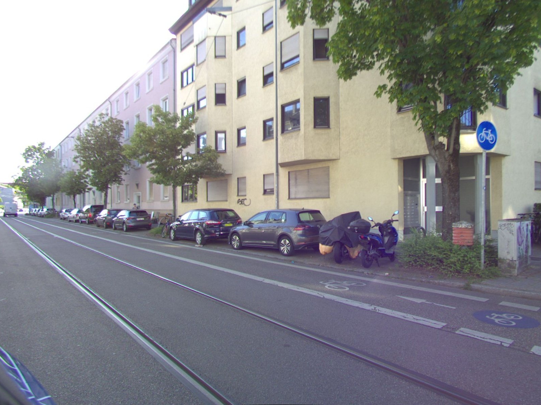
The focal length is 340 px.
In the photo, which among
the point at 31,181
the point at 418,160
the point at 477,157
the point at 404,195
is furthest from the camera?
the point at 31,181

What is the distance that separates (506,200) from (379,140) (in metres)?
4.51

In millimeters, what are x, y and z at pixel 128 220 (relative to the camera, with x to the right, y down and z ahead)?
(-9377, 1195, 22818)

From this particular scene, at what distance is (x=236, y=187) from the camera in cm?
1921

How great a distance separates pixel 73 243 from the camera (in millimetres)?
15487

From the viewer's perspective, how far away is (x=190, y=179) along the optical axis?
18.7m

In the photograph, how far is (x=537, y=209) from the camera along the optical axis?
1142 centimetres

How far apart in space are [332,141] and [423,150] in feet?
12.6

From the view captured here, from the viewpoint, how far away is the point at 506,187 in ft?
35.5

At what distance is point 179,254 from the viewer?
11.2m

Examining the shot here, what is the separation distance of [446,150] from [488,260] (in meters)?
2.39

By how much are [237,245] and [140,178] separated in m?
22.8

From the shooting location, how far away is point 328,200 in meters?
13.8

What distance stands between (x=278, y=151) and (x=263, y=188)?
2.10 meters

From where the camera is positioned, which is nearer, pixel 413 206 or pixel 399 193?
pixel 399 193

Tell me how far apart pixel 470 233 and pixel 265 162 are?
11.7 metres

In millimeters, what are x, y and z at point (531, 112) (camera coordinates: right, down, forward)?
(9603, -3240, 12020)

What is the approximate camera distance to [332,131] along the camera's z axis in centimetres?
1338

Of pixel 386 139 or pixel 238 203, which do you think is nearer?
pixel 386 139

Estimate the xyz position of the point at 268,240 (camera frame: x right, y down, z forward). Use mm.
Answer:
(-36, 1197, 10961)

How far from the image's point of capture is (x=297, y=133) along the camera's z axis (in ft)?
45.1

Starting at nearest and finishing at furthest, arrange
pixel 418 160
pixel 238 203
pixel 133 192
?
pixel 418 160, pixel 238 203, pixel 133 192

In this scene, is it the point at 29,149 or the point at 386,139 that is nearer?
the point at 386,139
